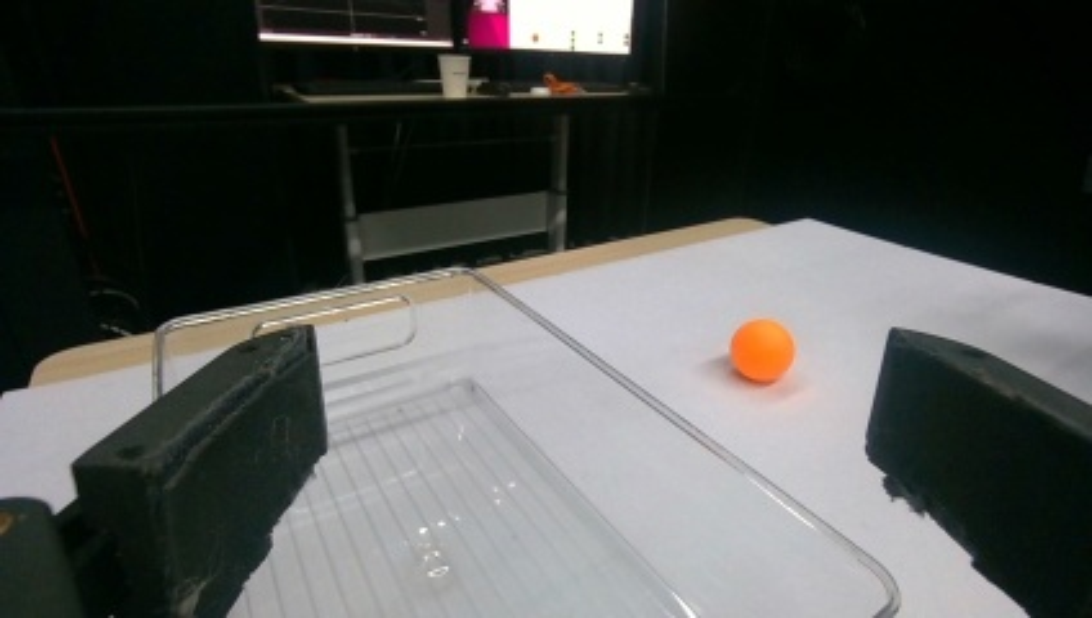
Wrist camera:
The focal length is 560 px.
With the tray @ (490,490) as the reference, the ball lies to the right in the picture.
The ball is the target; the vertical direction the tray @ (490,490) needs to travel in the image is up.
